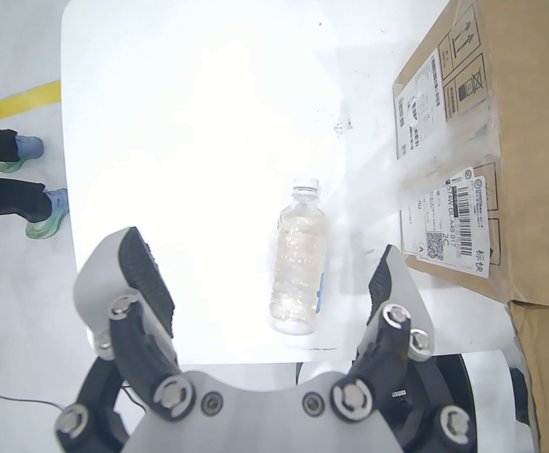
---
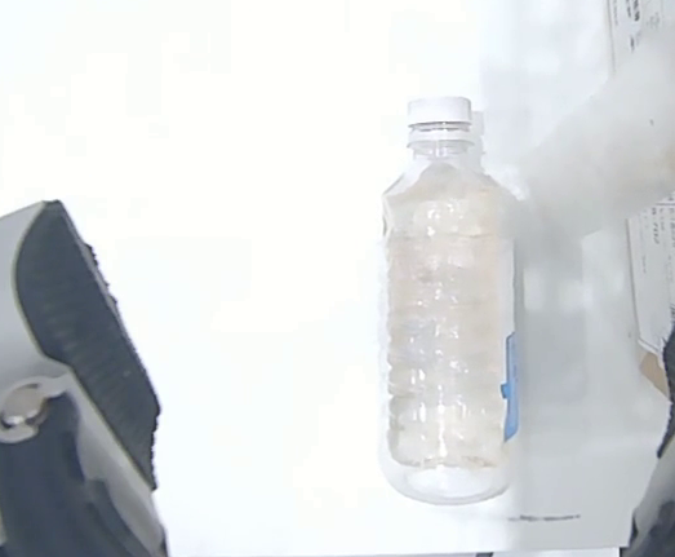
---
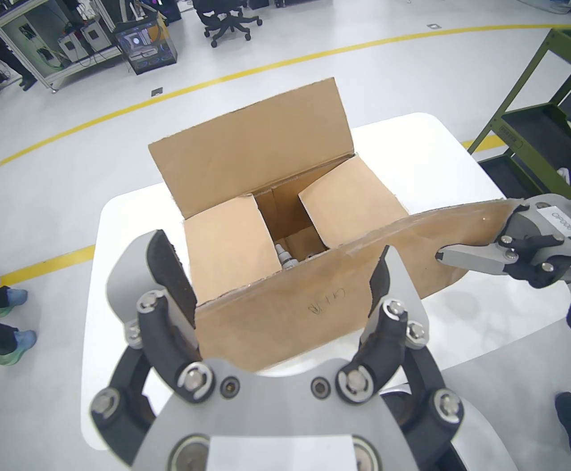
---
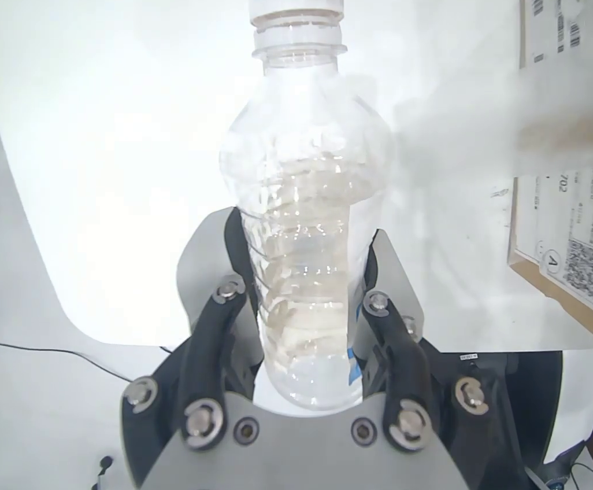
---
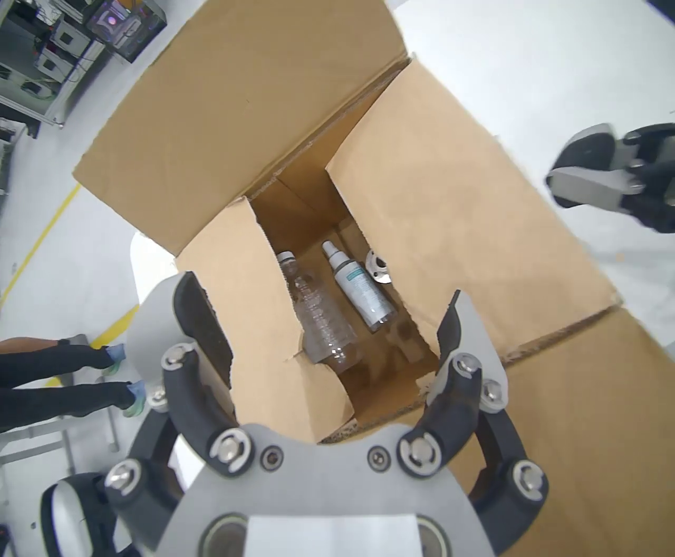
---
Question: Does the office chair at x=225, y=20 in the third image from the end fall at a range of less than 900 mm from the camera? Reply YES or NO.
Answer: NO

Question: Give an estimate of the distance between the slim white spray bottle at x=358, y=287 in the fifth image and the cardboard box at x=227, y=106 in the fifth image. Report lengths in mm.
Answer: 218 mm

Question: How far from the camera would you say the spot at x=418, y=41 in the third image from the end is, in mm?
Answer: 1876 mm

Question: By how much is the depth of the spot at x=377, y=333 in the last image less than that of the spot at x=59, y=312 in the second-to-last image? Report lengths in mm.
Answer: 824 mm

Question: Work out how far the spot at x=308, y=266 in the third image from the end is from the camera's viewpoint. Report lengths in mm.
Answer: 175 mm

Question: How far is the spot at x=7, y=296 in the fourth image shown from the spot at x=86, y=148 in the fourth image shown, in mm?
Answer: 1462 mm

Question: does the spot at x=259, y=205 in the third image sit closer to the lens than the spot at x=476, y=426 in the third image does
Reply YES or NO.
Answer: YES

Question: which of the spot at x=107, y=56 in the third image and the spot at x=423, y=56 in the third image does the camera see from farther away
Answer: the spot at x=107, y=56 in the third image

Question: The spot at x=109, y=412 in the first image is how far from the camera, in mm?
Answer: 65 mm

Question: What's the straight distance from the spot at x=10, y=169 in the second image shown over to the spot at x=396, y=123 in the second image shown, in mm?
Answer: 221 mm

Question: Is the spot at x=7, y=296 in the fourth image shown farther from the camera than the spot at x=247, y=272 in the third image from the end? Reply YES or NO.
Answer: YES

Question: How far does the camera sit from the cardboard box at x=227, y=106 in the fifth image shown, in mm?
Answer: 202 mm

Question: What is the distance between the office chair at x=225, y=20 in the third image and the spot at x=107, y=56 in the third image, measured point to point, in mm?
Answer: 1418 mm

